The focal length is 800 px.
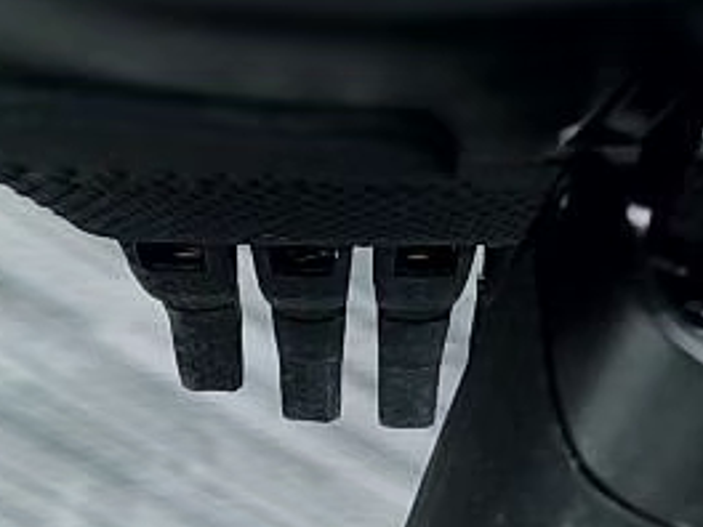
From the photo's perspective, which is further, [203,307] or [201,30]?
[203,307]

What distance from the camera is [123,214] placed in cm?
9.2

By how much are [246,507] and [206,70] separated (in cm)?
58.0

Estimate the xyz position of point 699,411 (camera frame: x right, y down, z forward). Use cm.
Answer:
(2.7, 1.1, 6.1)

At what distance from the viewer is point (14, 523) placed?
0.557m

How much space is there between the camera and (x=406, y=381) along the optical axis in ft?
0.541

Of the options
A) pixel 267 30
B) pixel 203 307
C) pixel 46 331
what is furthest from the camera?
pixel 46 331

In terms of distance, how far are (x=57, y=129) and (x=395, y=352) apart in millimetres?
100

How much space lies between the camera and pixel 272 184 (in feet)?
0.286

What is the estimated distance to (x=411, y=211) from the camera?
0.087 metres

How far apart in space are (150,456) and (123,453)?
1.9 centimetres

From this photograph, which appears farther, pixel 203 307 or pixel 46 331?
pixel 46 331

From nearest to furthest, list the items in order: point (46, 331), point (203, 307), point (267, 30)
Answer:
point (267, 30)
point (203, 307)
point (46, 331)

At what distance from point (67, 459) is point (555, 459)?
0.573 metres

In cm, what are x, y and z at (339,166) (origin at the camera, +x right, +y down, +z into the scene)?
(-0.1, -0.8, 7.0)

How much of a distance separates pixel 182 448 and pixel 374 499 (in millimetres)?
158

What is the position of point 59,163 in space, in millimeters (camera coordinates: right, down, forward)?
(-25, -8, 73)

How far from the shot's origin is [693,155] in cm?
6.2

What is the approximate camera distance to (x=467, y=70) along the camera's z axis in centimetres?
5.9

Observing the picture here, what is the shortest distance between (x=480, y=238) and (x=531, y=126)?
0.097 ft

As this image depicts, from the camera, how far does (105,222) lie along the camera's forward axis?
95mm

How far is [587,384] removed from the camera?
0.213 ft

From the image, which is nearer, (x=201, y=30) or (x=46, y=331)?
(x=201, y=30)
